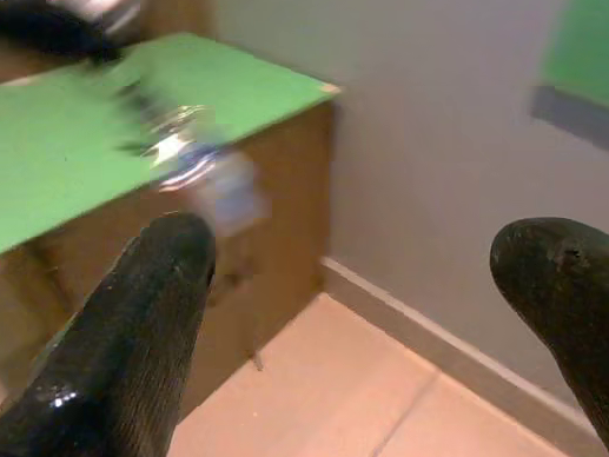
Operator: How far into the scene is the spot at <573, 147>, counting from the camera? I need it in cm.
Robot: 56.5 centimetres
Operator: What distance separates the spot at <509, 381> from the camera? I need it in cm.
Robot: 84.3 centimetres
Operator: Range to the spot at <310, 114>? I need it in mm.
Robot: 780 millimetres
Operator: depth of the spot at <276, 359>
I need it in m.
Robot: 0.930 metres
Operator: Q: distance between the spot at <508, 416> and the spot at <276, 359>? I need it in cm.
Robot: 44.2 centimetres
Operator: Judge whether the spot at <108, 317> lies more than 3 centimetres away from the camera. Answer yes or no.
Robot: yes
